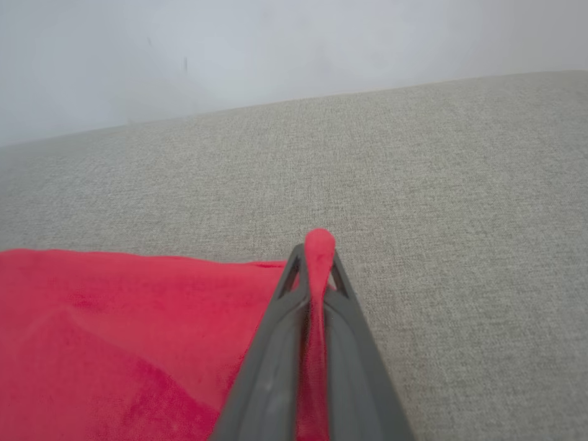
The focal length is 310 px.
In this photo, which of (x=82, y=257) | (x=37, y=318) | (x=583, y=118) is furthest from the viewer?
(x=583, y=118)

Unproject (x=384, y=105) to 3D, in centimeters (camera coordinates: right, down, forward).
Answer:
(7.6, -9.7, 25.4)

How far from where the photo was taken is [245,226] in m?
0.17

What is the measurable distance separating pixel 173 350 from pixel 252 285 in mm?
41

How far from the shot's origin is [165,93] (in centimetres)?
45.5

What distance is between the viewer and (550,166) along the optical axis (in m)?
0.17

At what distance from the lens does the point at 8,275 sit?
0.568ft

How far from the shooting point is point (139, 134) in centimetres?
29.0

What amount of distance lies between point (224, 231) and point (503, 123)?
20.6 cm

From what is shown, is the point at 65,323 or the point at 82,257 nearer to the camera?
the point at 65,323

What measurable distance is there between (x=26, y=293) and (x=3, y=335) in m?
0.02

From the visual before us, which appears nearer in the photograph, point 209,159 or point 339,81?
point 209,159

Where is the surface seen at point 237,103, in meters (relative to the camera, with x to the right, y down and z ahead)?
(-0.079, -0.167, 0.456)

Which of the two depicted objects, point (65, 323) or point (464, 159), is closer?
point (65, 323)

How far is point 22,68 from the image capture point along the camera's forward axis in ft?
1.45

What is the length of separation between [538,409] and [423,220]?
94mm

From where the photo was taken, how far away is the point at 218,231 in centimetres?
17.6

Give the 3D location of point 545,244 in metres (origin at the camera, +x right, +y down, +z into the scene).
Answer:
(0.121, 0.011, 0.133)

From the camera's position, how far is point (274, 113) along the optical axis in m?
0.27

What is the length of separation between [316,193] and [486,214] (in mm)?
95

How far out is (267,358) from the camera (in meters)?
0.06

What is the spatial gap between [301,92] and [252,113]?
182 mm

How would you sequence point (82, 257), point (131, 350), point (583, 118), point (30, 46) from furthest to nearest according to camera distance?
point (30, 46) > point (583, 118) > point (82, 257) > point (131, 350)
